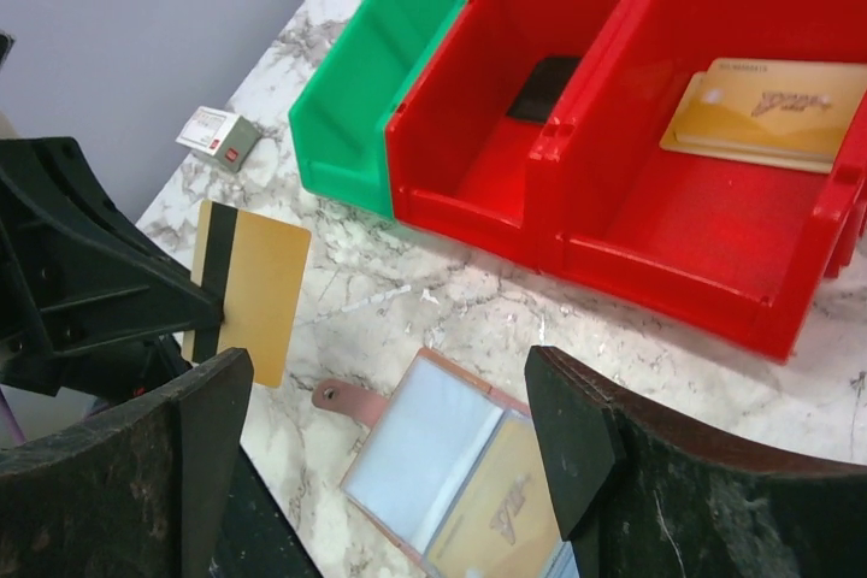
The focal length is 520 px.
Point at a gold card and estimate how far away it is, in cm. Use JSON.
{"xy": [251, 249], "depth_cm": 24.0}
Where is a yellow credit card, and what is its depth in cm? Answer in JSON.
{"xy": [772, 107], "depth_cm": 27.2}
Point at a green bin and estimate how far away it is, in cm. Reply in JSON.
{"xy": [393, 35], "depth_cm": 44.1}
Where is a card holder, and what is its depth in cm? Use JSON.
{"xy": [446, 482], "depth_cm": 28.6}
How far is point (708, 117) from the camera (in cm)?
29.0
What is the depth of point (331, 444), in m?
0.352
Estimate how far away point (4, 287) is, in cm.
23.5
